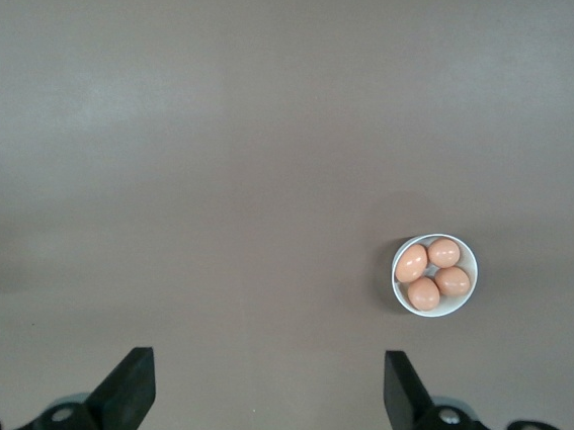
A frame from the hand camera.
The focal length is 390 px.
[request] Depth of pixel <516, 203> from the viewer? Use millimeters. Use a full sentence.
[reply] Looking through the camera, pixel <516, 203> is about 558mm away.
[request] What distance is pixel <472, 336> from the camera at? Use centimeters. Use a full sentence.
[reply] The estimated depth of pixel <472, 336> from the camera is 59.3cm.
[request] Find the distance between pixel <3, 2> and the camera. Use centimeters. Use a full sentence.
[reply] The camera is separated from pixel <3, 2> by 52.2cm.
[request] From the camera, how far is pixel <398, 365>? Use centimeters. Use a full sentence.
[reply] Pixel <398, 365> has a depth from the camera of 13.1cm.
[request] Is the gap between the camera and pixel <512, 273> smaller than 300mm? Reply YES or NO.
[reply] NO
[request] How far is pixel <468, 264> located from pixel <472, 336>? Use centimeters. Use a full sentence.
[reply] As the crow flies, pixel <468, 264> to pixel <472, 336> is 13.4cm.
